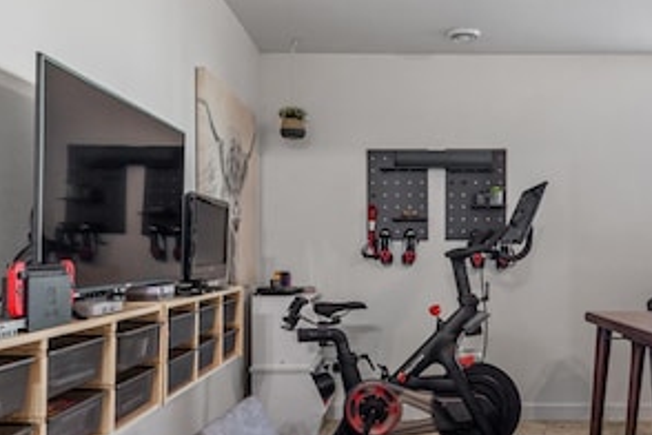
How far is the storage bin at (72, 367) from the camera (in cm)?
132.9
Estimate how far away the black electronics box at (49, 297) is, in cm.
119.6
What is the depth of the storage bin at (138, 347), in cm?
164.3
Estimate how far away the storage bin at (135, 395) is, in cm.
162.9
